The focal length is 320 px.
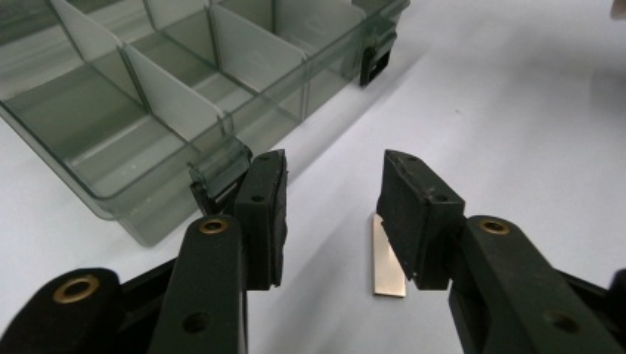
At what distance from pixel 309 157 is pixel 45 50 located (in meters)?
0.15

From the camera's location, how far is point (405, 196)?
0.08 meters

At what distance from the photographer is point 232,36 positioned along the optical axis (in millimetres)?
163

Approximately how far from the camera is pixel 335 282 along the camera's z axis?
129 millimetres

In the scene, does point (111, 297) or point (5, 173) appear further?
point (5, 173)

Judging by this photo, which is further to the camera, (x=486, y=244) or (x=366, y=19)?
(x=366, y=19)

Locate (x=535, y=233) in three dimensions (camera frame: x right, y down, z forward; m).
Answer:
(0.104, 0.027, 0.149)

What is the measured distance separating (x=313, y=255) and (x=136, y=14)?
18.6 cm

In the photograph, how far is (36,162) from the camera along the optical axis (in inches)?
5.86

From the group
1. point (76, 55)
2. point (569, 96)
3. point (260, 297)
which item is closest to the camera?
point (260, 297)

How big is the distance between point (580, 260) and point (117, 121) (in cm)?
22.6

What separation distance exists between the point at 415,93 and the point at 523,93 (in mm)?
75

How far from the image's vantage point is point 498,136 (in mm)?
184

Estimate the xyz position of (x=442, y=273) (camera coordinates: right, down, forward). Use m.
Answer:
(0.032, 0.024, 0.080)

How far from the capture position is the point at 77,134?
143 mm

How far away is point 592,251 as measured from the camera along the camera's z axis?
0.479 ft

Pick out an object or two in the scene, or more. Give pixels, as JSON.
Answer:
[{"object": "small flat metal strip", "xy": [387, 258]}]

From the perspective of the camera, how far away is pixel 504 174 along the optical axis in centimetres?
16.8
